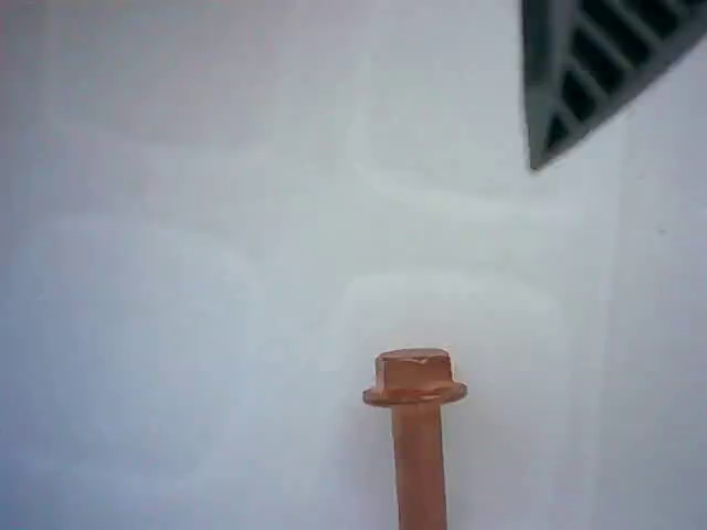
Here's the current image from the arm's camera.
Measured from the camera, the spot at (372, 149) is 21.8 cm away.
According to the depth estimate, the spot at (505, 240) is 21.8 cm from the camera.
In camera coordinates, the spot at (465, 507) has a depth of 20.6 cm.
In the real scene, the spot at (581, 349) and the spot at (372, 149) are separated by 12.5 cm, point to point.
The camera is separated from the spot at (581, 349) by 21.6 cm.
